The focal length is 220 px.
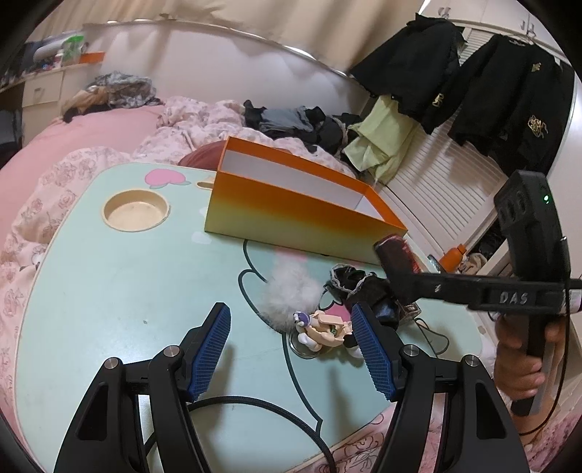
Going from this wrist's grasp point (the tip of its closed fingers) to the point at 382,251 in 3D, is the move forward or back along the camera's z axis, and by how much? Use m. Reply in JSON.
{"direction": "forward", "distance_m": 0.039}

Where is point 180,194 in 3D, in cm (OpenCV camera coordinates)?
(-13.3, -6.5, 24.3)

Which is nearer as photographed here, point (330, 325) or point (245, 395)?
point (245, 395)

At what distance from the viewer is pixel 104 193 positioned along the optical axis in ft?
0.613

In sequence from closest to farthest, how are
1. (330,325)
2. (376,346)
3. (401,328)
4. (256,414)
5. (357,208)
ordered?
(376,346)
(256,414)
(330,325)
(401,328)
(357,208)

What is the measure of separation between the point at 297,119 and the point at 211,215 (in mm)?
1138

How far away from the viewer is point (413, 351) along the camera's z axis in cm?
6.9

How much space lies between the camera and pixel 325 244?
0.815 feet

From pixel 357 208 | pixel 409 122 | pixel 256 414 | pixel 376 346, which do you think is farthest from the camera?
pixel 409 122

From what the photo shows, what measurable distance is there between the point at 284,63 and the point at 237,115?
0.566m

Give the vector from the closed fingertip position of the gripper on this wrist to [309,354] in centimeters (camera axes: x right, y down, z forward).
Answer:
(1.4, 4.6, 2.7)

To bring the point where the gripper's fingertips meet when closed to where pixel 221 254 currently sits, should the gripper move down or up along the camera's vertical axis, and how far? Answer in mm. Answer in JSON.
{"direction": "up", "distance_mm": 29}

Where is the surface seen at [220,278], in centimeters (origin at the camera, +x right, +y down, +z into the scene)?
(-5.9, 2.5, 18.0)

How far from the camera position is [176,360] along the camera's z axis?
6.6 cm

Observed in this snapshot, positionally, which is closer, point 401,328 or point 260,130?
point 401,328

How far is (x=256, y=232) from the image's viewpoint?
21.9 cm

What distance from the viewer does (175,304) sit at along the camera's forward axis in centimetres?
14.4

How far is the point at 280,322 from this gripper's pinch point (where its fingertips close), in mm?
35

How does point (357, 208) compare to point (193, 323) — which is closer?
point (193, 323)

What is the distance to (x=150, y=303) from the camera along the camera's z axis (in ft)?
0.440

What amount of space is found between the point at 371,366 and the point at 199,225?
202 mm

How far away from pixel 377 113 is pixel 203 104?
2.986 feet

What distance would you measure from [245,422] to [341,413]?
2.72 inches

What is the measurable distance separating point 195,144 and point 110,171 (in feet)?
1.342

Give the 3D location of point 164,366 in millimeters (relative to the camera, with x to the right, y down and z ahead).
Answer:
(-44, 41, 61)

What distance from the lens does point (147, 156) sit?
402 millimetres

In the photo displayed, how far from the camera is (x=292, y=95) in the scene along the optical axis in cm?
119.7
